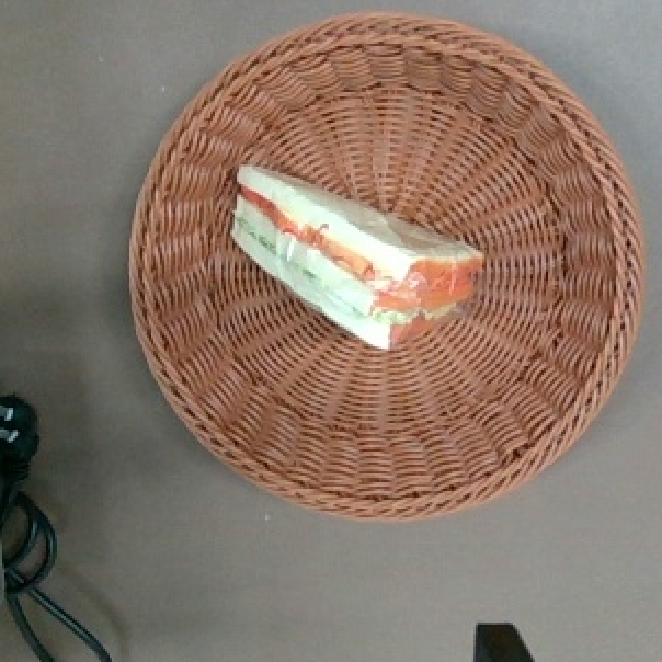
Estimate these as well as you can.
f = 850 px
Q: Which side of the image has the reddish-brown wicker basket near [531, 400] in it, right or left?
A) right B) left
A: A
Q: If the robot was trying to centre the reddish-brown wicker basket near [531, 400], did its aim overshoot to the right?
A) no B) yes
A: A
